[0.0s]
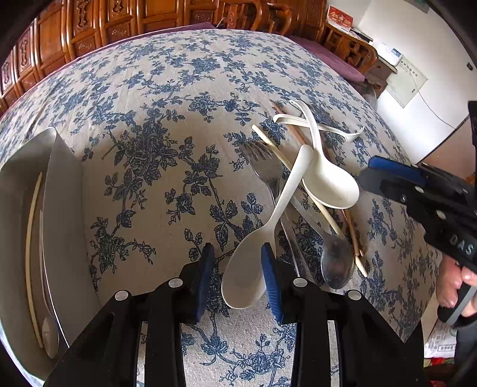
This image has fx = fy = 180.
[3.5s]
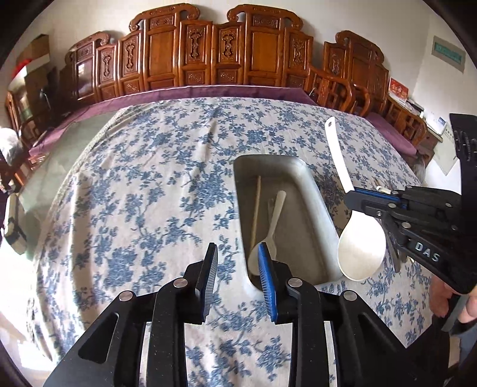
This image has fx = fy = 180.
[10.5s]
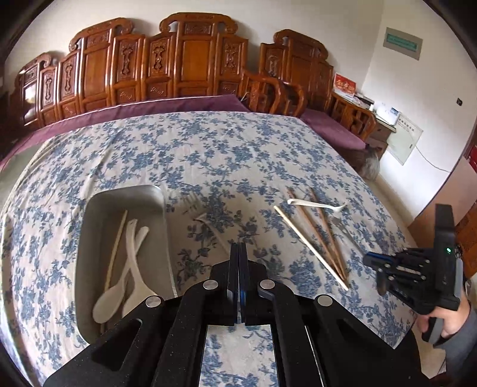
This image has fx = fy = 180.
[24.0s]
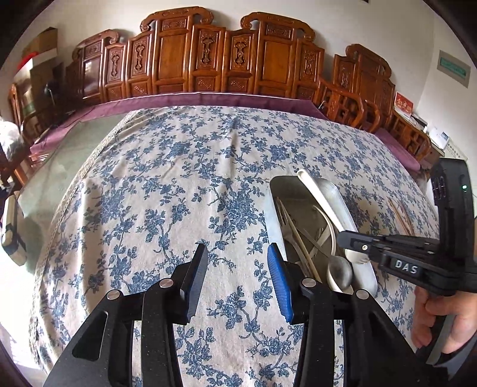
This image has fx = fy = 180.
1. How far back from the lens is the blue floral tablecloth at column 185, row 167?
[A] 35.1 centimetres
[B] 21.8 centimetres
A
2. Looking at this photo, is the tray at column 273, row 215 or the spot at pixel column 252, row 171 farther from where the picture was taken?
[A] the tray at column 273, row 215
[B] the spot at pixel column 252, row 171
B
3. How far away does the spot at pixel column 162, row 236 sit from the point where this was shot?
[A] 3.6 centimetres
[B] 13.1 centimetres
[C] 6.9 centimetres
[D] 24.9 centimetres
D
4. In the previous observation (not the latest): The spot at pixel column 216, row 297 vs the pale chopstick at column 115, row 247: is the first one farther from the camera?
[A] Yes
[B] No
B
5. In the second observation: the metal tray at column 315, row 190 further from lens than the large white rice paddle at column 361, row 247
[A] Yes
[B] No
A
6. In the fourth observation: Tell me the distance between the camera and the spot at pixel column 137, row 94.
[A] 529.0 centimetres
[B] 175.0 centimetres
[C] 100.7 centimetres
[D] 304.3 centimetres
C
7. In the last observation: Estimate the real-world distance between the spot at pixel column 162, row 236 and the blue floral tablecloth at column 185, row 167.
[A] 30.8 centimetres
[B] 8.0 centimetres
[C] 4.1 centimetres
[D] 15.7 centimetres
D
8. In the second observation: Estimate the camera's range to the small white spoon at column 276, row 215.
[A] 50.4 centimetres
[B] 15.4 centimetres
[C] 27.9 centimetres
C
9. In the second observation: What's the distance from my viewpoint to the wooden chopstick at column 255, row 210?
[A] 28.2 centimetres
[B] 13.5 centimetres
A
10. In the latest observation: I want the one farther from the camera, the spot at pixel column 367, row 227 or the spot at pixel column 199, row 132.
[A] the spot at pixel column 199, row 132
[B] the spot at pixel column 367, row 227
A
